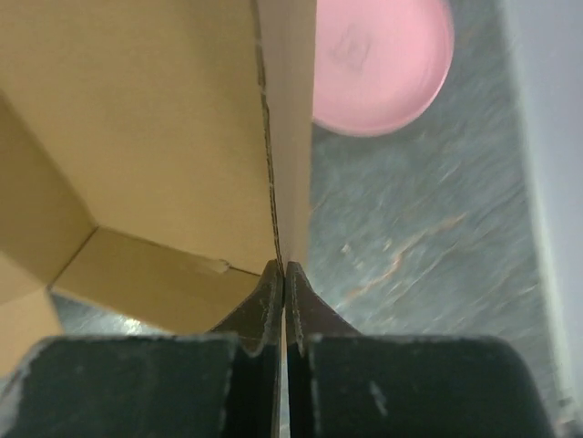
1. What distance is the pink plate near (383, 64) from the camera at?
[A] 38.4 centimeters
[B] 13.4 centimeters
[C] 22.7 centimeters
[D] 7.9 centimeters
A
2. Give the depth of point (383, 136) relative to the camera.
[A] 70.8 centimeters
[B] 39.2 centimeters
B
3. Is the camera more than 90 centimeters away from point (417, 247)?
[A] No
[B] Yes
A
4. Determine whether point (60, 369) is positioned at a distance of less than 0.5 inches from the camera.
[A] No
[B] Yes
A
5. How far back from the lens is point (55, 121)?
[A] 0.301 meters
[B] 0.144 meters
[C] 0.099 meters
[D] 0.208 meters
D
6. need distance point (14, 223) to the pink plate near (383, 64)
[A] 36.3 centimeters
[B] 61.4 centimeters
A
